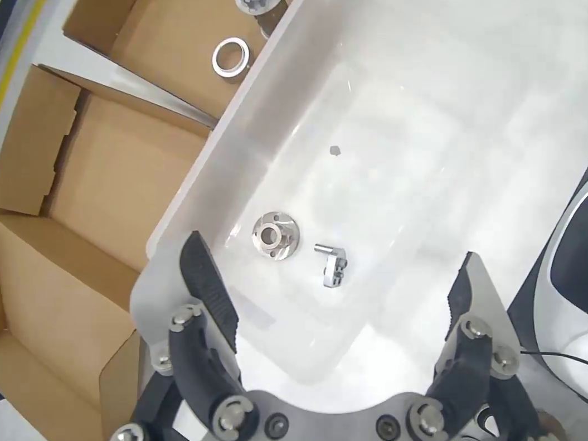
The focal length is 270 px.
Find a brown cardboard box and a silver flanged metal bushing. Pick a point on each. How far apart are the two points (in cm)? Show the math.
Brown cardboard box: pixel (52, 270), depth ≈ 30.0 cm
Silver flanged metal bushing: pixel (275, 233), depth ≈ 30.2 cm
Gap in the image plane ≈ 27.3 cm
Depth gap = 30.2 - 30.0 = 0.2 cm
Total distance = √(gap in the image plane² + depth gap²) = √(27.3² + 0.2²) = 27.3 cm
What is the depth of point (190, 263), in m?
0.101
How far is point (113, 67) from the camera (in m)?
0.343
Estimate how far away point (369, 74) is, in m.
0.284
